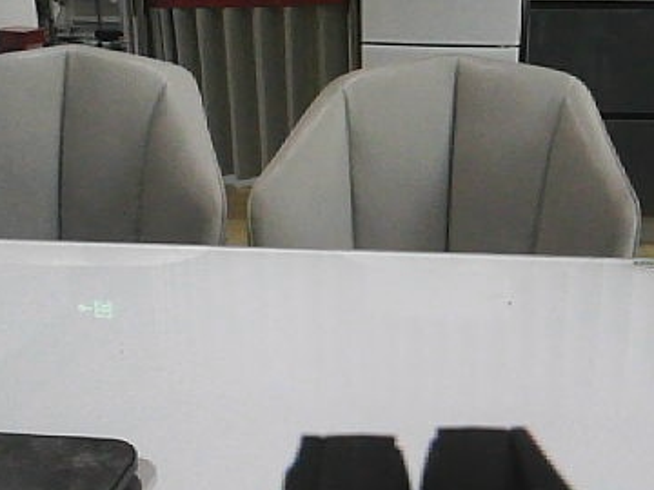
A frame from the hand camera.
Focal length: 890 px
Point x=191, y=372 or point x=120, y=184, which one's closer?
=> Point x=191, y=372.
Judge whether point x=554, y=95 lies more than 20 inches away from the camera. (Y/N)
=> Y.
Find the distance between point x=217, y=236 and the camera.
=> Approximately 44.6 inches.
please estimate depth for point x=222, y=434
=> Approximately 22.2 inches.
